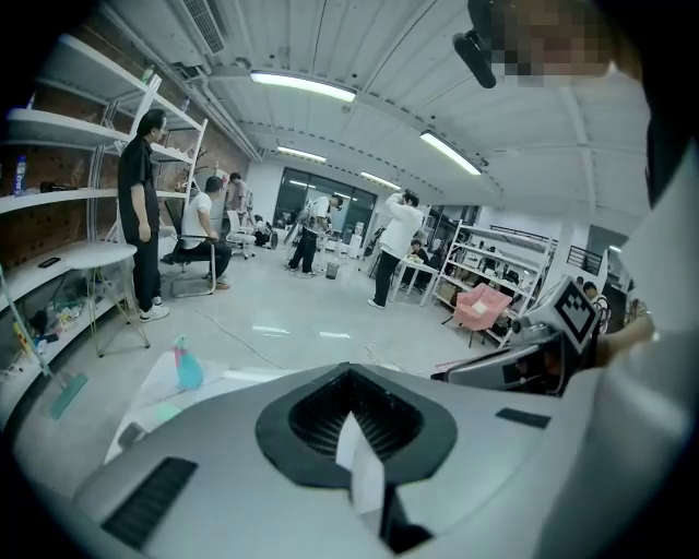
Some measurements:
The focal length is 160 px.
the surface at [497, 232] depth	2.4 metres.
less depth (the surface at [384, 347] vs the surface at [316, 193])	The surface at [384, 347].
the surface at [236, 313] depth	1.4 metres.
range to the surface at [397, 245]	2.0 metres.
